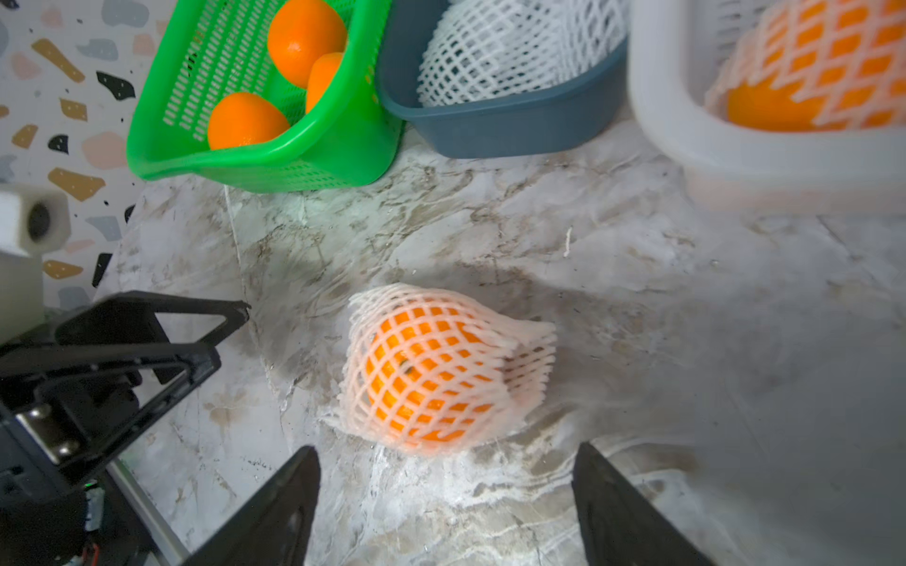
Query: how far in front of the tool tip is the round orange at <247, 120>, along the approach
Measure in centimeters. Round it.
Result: 25
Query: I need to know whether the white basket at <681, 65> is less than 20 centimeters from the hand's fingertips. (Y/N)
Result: Y
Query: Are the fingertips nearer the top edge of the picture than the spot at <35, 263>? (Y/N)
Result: N
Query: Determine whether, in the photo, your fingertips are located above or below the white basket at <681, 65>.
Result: below
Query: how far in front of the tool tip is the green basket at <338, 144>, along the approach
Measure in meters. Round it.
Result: 0.17
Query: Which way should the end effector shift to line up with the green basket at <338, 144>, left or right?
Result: left
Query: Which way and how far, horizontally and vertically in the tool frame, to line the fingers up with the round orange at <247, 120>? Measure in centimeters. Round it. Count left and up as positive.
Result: [18, 8]
